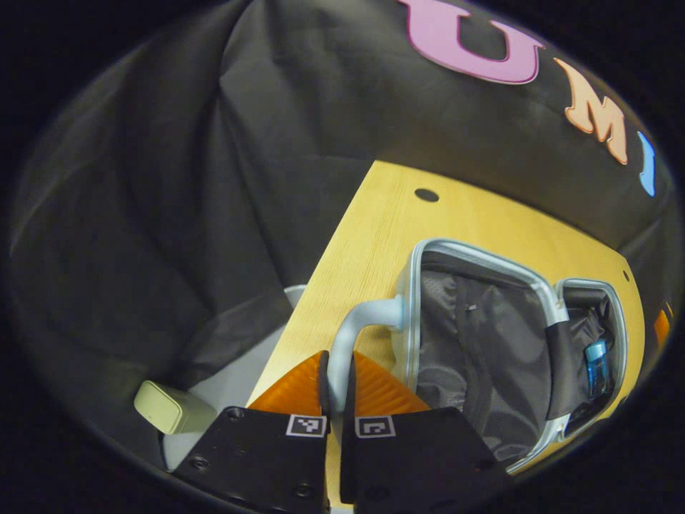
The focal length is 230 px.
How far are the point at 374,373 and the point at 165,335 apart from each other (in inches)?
25.62

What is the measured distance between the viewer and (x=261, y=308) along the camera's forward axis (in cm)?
83.3

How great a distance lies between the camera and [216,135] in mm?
404

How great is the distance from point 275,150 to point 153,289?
0.51 meters

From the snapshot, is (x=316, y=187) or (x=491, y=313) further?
(x=316, y=187)

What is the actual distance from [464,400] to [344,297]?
19.6 centimetres

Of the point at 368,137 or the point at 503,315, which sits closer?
the point at 503,315

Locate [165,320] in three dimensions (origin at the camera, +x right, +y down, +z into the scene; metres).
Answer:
(-0.482, 0.195, 0.460)

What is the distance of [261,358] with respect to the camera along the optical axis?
734mm

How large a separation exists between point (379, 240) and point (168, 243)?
1.543 ft

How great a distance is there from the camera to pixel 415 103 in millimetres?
363

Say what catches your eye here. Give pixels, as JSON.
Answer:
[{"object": "suitcase handle", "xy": [354, 328]}]

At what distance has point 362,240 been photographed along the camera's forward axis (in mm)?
347

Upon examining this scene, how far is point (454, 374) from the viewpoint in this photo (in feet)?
0.59

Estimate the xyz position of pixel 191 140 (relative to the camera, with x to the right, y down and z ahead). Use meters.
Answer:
(-0.324, -0.285, 0.351)

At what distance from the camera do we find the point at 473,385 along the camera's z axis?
16.9 cm

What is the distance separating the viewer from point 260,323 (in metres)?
0.83

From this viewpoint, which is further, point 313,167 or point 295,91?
point 313,167
